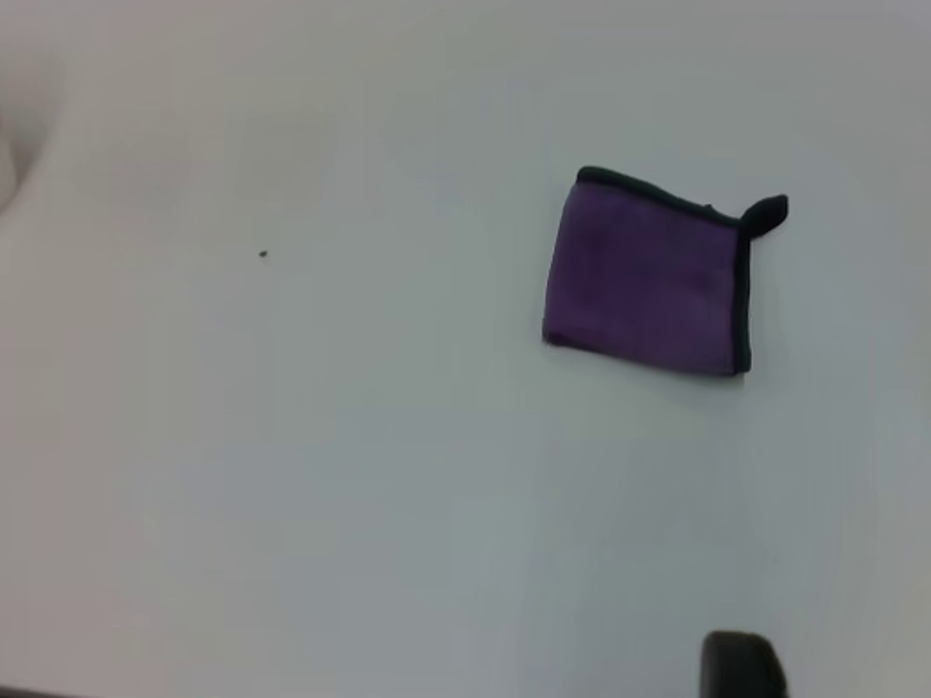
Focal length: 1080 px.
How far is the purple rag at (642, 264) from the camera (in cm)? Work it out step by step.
Real size ≈ 10.7 cm
Endpoints: (557, 246), (748, 287)
Size in the image = √((748 − 557)² + (287 − 246)²) = 195 px
Depth = focal length × real size ÷ size in the image = 1080 × 10.7 ÷ 195 = 59.3 cm
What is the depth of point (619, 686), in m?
0.492
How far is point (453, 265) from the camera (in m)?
0.592
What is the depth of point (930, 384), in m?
0.587
